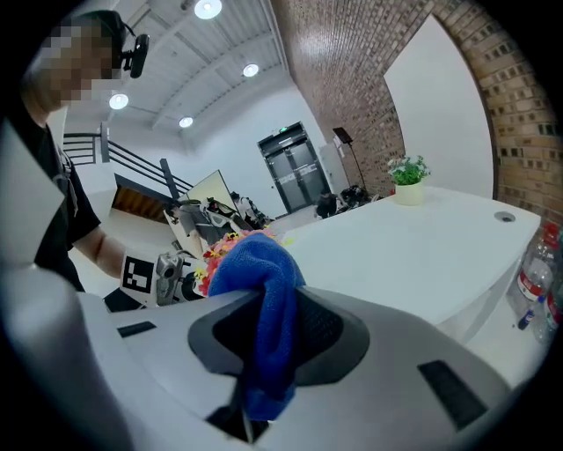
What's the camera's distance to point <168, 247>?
3.27 metres
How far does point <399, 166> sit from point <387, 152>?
1.70 metres
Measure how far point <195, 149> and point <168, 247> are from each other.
4.50 metres
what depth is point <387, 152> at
1.47 metres
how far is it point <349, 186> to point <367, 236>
4.12 metres
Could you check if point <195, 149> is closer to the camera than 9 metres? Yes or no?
yes
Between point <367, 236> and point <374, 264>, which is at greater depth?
point <367, 236>
